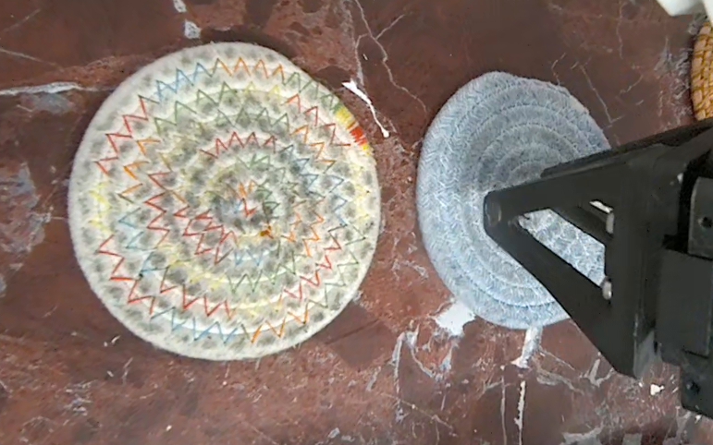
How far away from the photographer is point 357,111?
10.06 inches

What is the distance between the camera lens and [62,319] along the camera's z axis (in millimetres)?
230

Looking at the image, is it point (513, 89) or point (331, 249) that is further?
point (513, 89)

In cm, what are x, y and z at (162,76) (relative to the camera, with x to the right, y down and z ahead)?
(-6.5, -4.8, 22.9)

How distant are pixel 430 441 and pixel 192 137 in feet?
0.486

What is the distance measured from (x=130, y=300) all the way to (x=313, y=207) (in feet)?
0.219

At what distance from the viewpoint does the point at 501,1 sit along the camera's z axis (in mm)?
273

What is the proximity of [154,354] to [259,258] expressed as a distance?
0.150 feet

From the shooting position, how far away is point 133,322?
228mm

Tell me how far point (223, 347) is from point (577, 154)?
16.9 cm

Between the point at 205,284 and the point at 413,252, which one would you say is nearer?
the point at 205,284

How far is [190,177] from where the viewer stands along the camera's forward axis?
23.3 centimetres

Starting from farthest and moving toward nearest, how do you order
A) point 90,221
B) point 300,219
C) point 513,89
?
point 513,89
point 300,219
point 90,221

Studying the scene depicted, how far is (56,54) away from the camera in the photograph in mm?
227

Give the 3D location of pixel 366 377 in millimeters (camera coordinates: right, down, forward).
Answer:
(7, 57, 259)

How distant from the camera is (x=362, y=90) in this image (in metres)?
0.256

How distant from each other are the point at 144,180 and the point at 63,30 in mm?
54

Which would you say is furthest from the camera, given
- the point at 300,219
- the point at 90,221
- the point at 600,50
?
the point at 600,50

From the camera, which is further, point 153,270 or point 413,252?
point 413,252

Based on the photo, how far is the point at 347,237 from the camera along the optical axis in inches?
9.76

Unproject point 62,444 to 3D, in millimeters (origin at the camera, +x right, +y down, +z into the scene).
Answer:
(-92, 66, 231)

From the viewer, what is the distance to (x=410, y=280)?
26.3 centimetres

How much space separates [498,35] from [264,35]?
0.339 ft
